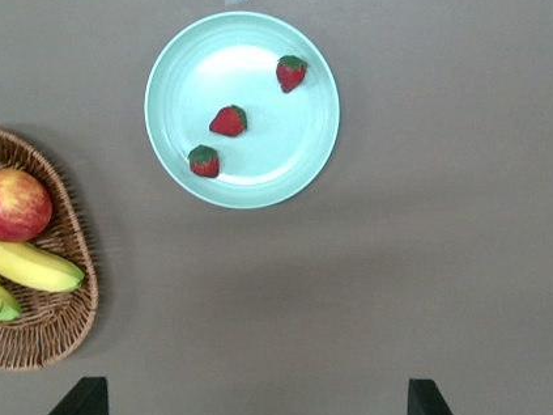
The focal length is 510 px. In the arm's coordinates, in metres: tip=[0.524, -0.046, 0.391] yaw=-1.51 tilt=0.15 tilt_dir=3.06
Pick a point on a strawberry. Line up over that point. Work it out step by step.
Strawberry: at (230, 119)
Where the gripper would land: (289, 171)
Offset right in the picture ≈ -0.057 m
Offset up in the picture ≈ 0.057 m
Picture right, in the arm's axes = (cos(yaw), sin(yaw)) = (cos(-1.51), sin(-1.51)) = (0.061, -0.998)
Picture up, in the arm's axes = (-sin(yaw), cos(yaw)) = (0.998, 0.061)
Move = offset right · picture right + offset up · picture up = -0.057 · (0.061, -0.998) + 0.057 · (0.998, 0.061) = (0.053, 0.060) m
Goal = tip + move = (0.524, -0.046) + (0.053, 0.060) = (0.577, 0.014) m
Distance to move = √(0.053² + 0.060²) = 0.080 m
Lined up already (within 0.02 m)? 0.080 ≥ 0.02, so no
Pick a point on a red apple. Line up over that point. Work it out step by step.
Red apple: at (9, 204)
Where the gripper would land: (289, 171)
Offset right in the picture ≈ -0.272 m
Offset up in the picture ≈ -0.017 m
Picture right, in the arm's axes = (cos(yaw), sin(yaw)) = (cos(-1.51), sin(-1.51)) = (0.061, -0.998)
Picture up, in the arm's axes = (-sin(yaw), cos(yaw)) = (0.998, 0.061)
Move = offset right · picture right + offset up · picture up = -0.272 · (0.061, -0.998) + (-0.017) · (0.998, 0.061) = (-0.034, 0.270) m
Goal = tip + move = (0.524, -0.046) + (-0.034, 0.270) = (0.490, 0.224) m
Distance to move = √((-0.034)² + 0.270²) = 0.272 m
Lined up already (within 0.02 m)? 0.272 ≥ 0.02, so no
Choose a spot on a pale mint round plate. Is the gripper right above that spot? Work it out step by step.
Pale mint round plate: at (216, 64)
Where the gripper would land: (289, 171)
Offset right in the picture ≈ -0.073 m
Offset up in the picture ≈ 0.112 m
Picture right, in the arm's axes = (cos(yaw), sin(yaw)) = (cos(-1.51), sin(-1.51)) = (0.061, -0.998)
Picture up, in the arm's axes = (-sin(yaw), cos(yaw)) = (0.998, 0.061)
Move = offset right · picture right + offset up · picture up = -0.073 · (0.061, -0.998) + 0.112 · (0.998, 0.061) = (0.107, 0.080) m
Goal = tip + move = (0.524, -0.046) + (0.107, 0.080) = (0.631, 0.034) m
Distance to move = √(0.107² + 0.080²) = 0.134 m
Lined up (within 0.02 m)? 0.134 ≥ 0.02, so no
